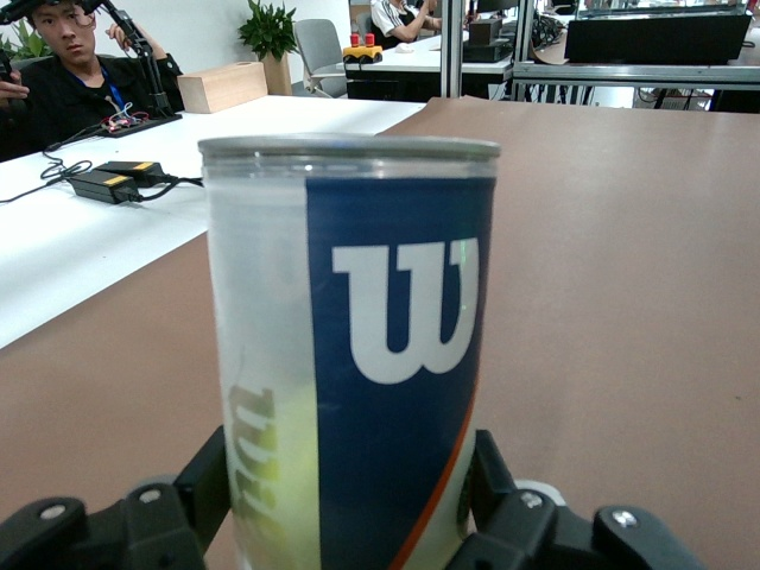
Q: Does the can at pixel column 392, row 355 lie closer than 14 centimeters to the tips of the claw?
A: yes
